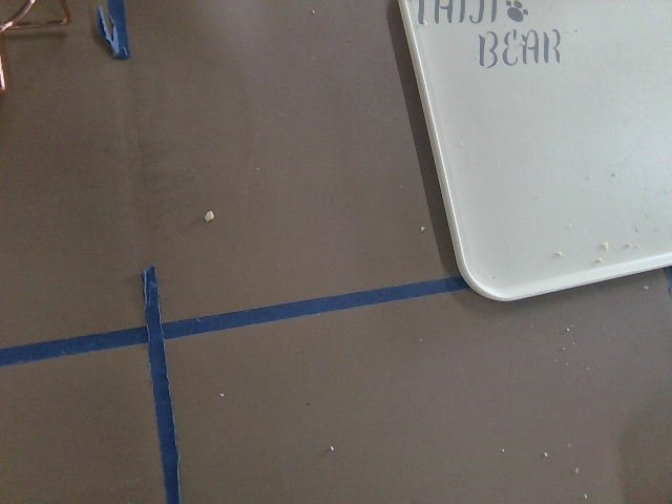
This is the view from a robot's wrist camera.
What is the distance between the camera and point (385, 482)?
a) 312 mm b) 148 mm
a)
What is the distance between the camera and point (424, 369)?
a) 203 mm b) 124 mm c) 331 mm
c)
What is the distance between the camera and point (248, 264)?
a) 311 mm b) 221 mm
a)
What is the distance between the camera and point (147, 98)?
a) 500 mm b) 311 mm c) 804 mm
b)
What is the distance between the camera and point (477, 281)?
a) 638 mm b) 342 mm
b)
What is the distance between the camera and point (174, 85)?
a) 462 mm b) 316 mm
b)
